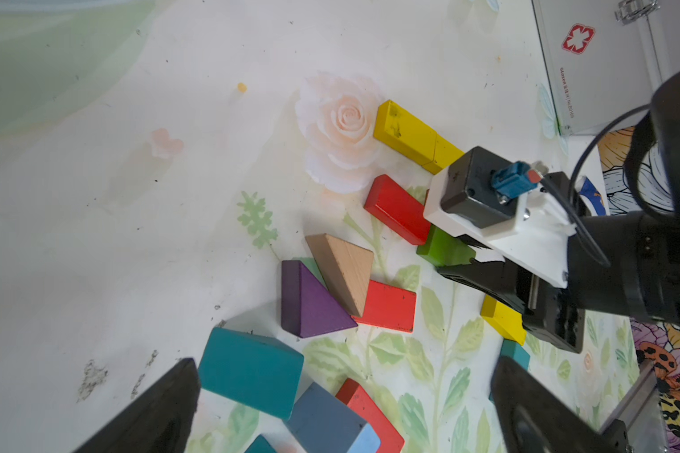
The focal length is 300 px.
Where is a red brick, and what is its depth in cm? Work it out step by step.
Pixel: (389, 203)
Opposite edges: (388, 226), (411, 196)
Size in the image = √((411 − 388)² + (226 − 196)²) = 38 px
Actual size ≈ 3.2 cm
Distance = focal length × actual size / size in the image = 300 × 3.2 / 38 = 25.3 cm
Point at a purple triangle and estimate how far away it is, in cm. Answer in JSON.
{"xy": [312, 312], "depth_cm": 17.6}
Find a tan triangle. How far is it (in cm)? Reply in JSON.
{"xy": [345, 262], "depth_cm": 19.5}
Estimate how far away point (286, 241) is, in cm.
20.5
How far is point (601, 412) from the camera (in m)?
0.430
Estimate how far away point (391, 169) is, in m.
0.267
